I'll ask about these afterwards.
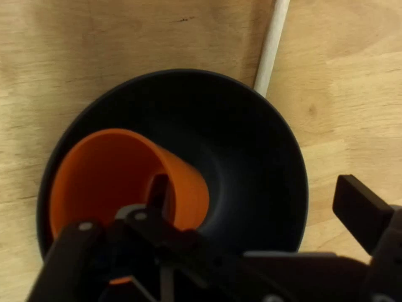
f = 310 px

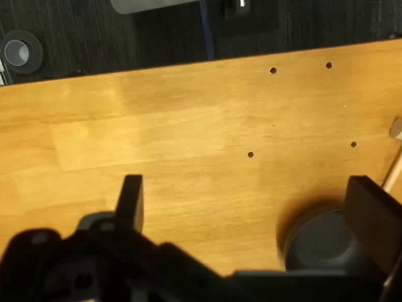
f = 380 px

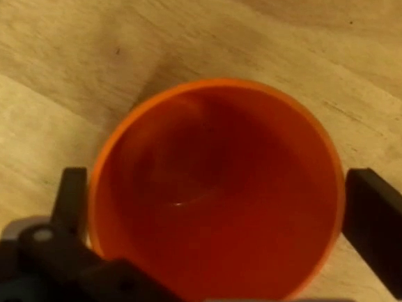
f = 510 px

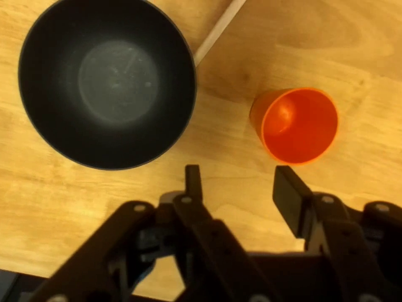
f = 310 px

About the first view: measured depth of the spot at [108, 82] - 231 mm
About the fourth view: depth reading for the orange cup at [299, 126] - 369 mm
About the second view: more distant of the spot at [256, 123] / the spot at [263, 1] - the spot at [263, 1]
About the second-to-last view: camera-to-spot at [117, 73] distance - 225 mm
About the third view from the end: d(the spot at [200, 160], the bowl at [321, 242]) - 252 mm
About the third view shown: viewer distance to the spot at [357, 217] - 162 mm
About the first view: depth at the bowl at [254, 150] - 240 mm
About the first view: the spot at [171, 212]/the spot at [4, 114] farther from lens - the spot at [4, 114]
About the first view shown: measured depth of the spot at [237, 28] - 260 mm
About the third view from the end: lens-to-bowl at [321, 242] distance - 654 mm
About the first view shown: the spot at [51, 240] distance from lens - 170 mm
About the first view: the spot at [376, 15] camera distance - 305 mm
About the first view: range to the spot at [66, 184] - 159 mm
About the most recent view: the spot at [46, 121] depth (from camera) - 313 mm
